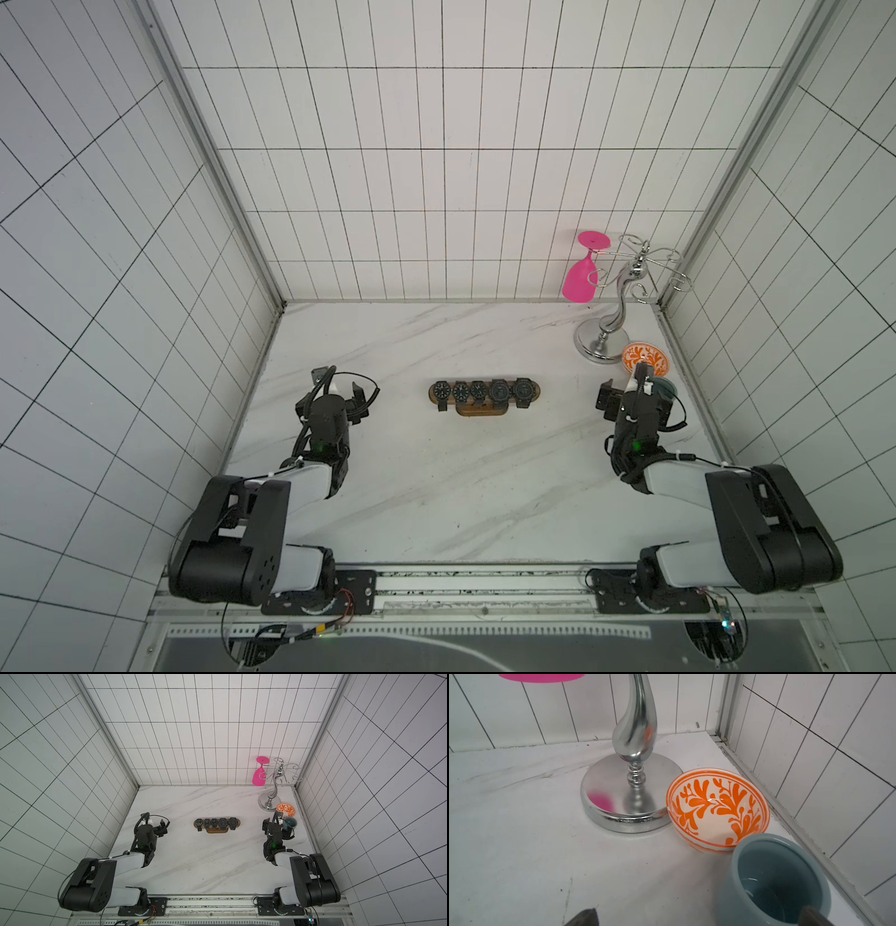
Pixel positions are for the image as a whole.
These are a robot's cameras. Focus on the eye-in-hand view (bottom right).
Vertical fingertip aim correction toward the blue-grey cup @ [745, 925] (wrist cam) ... down
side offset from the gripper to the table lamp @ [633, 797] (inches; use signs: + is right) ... -3
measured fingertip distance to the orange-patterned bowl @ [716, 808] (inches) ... 8
